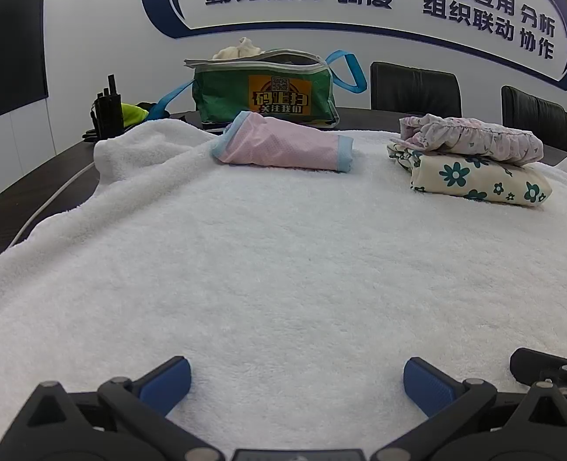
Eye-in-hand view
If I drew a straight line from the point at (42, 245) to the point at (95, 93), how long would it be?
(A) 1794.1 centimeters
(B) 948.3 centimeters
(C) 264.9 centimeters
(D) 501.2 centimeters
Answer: C
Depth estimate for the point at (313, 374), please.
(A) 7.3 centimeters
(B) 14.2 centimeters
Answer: B
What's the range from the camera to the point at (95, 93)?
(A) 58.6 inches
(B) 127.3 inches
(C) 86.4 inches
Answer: C
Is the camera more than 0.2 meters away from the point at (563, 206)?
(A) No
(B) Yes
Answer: B
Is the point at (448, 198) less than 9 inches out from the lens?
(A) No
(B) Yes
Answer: A
